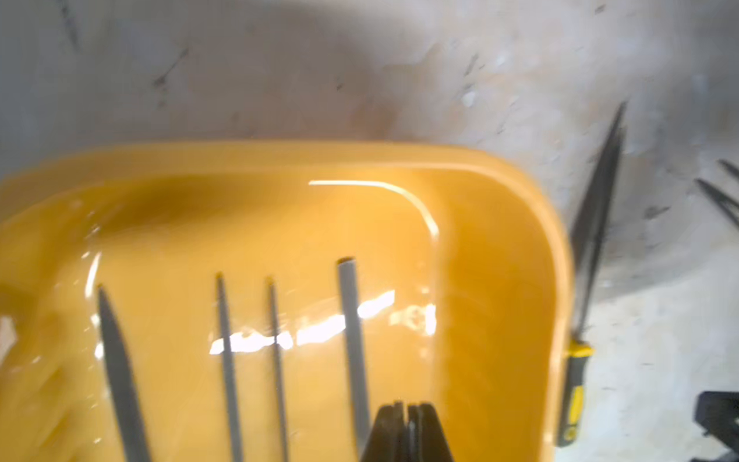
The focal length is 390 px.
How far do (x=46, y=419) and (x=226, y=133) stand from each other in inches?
3.92

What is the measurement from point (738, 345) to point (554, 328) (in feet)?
0.950

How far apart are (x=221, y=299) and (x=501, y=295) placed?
0.353 feet

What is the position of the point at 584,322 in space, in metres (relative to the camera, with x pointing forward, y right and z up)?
(0.224, 0.130, -0.051)

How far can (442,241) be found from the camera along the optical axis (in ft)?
0.576

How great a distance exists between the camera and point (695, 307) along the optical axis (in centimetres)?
25.5

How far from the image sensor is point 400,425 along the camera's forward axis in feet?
0.285

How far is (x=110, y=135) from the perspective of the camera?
0.138 m

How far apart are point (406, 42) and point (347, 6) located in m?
0.026

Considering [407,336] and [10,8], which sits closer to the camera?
[10,8]

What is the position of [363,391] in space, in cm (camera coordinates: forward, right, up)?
(18.8, -0.1, -6.9)

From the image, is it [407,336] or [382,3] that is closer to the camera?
[382,3]

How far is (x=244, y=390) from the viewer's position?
171 mm

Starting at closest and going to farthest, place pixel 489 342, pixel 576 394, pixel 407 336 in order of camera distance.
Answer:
pixel 489 342, pixel 407 336, pixel 576 394

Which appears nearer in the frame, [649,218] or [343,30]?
[343,30]

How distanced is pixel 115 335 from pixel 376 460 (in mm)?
116

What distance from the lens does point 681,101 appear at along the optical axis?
0.669 ft

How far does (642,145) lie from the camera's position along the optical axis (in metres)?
0.203

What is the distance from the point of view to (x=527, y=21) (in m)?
0.165

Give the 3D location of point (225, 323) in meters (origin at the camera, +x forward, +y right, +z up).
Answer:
(0.162, -0.054, -0.032)

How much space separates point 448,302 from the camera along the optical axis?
0.181m

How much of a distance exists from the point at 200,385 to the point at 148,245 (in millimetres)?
56

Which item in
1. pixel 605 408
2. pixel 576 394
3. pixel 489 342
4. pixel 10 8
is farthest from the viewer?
pixel 605 408
